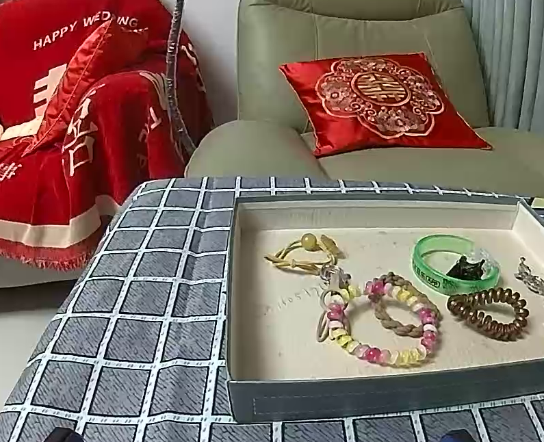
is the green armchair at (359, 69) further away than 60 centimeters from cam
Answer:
yes
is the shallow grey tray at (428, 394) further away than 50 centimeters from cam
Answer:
no
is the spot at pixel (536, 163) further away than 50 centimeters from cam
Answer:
yes
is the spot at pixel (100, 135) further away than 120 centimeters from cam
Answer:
no
